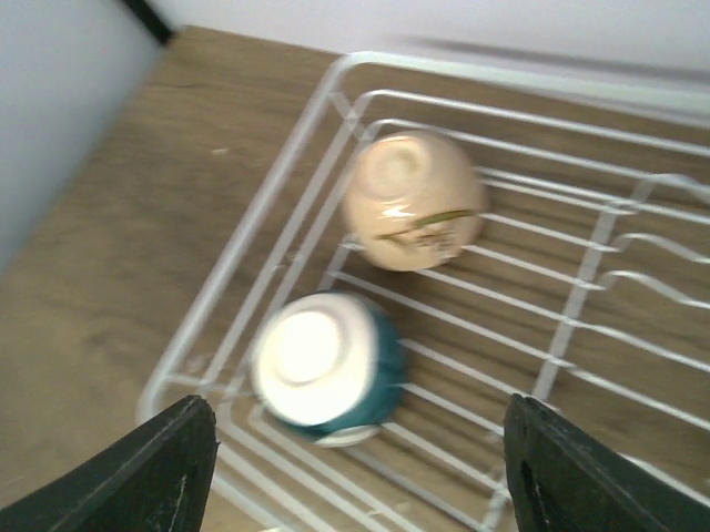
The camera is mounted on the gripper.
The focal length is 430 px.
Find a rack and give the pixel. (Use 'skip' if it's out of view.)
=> (577, 333)
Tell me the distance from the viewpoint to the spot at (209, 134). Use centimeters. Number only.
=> 52.8
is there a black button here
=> no
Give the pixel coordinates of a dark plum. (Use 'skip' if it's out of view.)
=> skip
